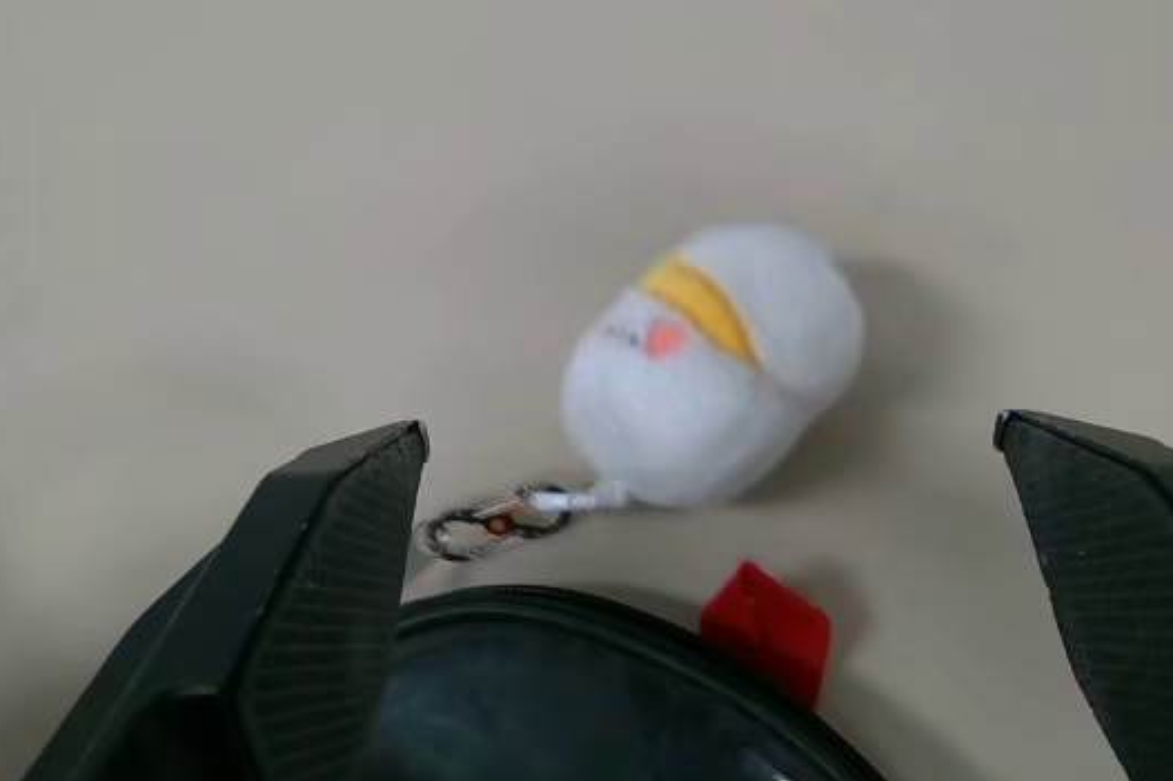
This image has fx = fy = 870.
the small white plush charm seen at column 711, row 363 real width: 1.8 inches
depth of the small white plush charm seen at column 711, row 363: 6.5 inches
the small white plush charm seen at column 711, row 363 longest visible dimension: 2.5 inches
